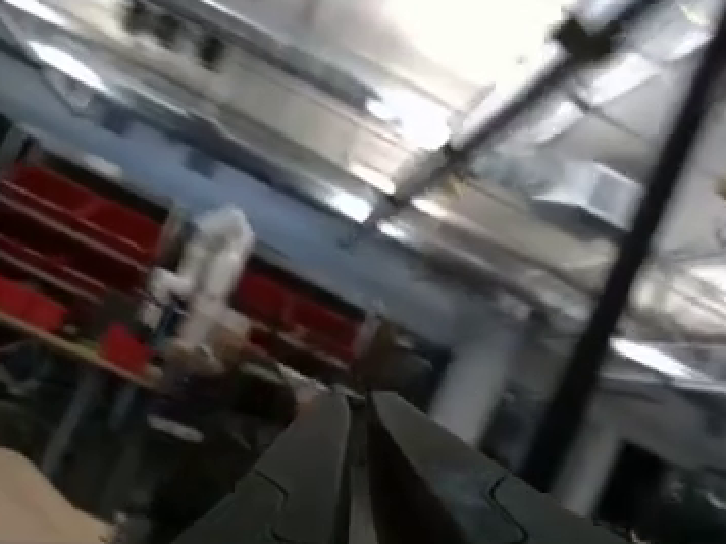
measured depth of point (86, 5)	133.2 inches.
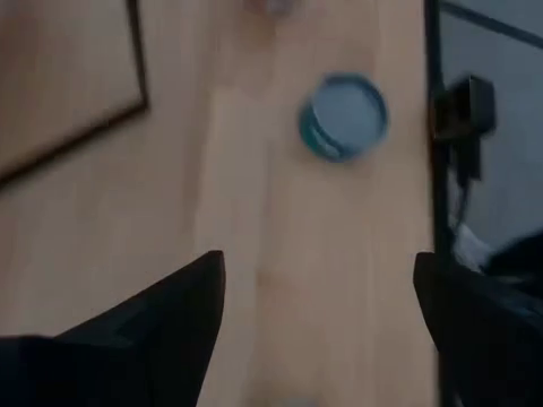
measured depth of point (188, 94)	10.7 inches.
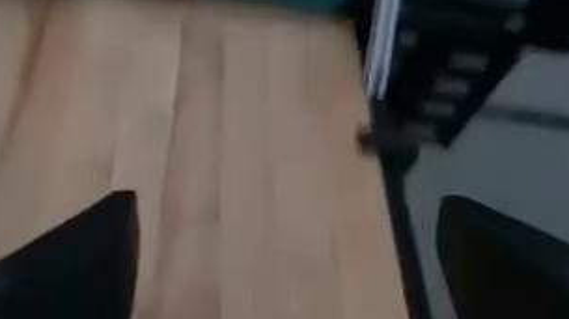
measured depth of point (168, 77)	22.6 inches.
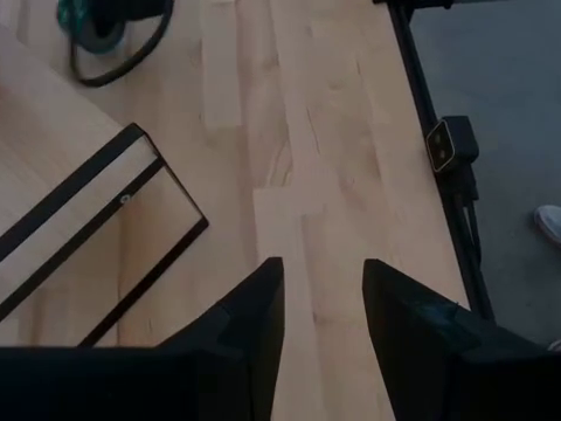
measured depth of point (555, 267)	47.4 inches.
